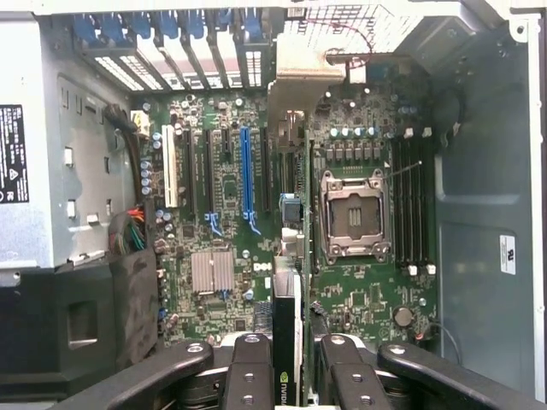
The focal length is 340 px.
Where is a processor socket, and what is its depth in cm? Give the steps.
Pixel: (354, 202)
Endpoints: (352, 178), (356, 256)
Apparent size = √((356 − 352)² + (256 − 178)²) = 78 px
Physical size ≈ 8.5 cm
Depth = focal length × physical size / apparent size = 340 × 8.5 / 78 = 37.1 cm
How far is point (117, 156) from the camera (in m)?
0.33
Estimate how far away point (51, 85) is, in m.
0.23
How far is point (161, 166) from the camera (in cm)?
36.4
